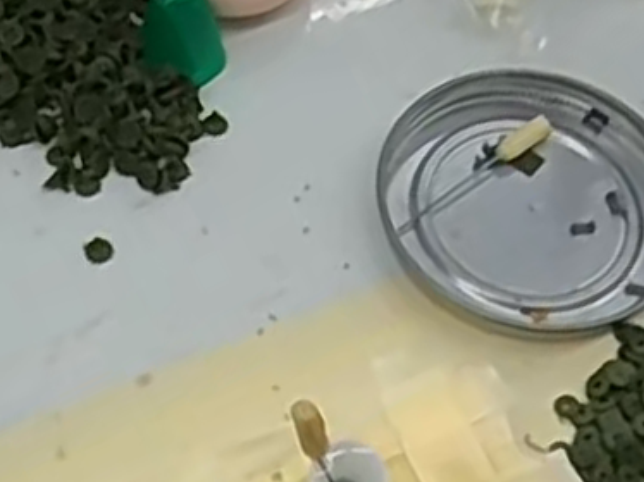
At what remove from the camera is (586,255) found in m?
0.304

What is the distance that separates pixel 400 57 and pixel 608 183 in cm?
6.8

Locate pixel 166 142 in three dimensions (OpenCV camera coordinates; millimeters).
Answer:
(-42, -27, 309)

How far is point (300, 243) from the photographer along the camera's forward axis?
0.301 meters

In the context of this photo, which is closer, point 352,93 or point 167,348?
point 167,348

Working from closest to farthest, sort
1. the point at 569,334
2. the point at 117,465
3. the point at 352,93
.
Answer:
1. the point at 117,465
2. the point at 569,334
3. the point at 352,93

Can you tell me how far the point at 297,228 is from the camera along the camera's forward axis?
30.3 centimetres

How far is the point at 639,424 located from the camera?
274 millimetres

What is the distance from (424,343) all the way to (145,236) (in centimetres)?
7.7

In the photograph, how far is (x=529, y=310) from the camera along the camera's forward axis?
0.294 metres

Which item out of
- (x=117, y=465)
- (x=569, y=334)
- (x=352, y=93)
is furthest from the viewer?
(x=352, y=93)

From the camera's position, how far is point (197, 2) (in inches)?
12.30

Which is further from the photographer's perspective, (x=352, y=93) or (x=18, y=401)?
(x=352, y=93)

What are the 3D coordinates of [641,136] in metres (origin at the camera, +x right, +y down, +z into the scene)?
(0.087, -0.028, 0.318)

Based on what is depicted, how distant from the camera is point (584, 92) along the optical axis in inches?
12.73

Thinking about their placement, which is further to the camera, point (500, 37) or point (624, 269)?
point (500, 37)

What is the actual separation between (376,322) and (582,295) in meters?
0.054

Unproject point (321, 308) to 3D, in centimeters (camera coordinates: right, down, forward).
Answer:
(0.0, 1.7, 29.0)

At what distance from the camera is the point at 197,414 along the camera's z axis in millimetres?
273

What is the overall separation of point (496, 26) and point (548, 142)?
38mm

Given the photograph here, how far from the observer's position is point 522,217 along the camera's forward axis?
1.017 ft

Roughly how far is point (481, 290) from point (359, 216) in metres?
0.037

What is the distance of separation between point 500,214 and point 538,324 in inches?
1.32
